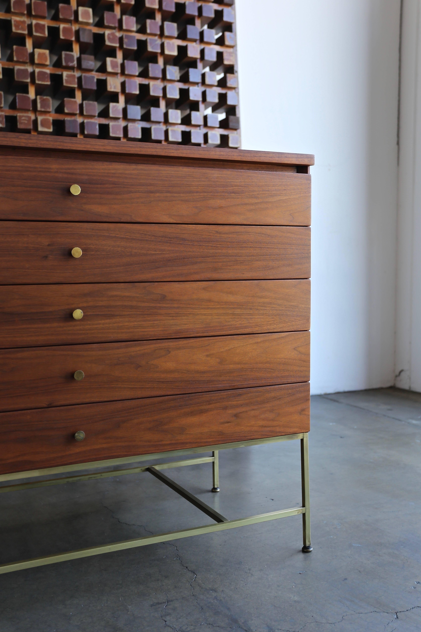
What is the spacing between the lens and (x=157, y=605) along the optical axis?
144 cm

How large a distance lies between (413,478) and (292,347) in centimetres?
105

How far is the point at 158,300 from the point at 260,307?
11.8 inches

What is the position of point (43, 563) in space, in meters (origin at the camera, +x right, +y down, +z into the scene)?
(-0.41, 0.61, 1.43)

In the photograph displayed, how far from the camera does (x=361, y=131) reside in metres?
3.96

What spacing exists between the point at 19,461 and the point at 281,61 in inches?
122

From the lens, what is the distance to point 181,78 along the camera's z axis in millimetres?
2762

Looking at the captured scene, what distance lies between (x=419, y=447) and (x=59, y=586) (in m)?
1.87

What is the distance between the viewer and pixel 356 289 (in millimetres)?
4021

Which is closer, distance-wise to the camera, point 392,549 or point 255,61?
point 392,549

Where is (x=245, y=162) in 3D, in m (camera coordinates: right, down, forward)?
(0.10, -0.43, 1.60)

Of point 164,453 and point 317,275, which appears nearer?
point 164,453

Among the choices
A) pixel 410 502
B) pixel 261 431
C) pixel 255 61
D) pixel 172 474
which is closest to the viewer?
pixel 261 431

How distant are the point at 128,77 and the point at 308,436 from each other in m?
1.94

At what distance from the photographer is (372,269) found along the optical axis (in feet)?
13.4

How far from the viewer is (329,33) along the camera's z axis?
3.77 meters

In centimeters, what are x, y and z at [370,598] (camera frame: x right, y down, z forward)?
(41, 72, 146)

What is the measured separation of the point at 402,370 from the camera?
4171 millimetres

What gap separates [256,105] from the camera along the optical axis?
3.59 m

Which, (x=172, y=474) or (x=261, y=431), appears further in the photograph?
(x=172, y=474)

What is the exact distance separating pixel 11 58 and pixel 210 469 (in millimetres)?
1935

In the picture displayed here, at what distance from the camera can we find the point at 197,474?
2444 mm

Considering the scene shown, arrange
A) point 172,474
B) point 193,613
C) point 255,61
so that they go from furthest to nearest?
point 255,61
point 172,474
point 193,613
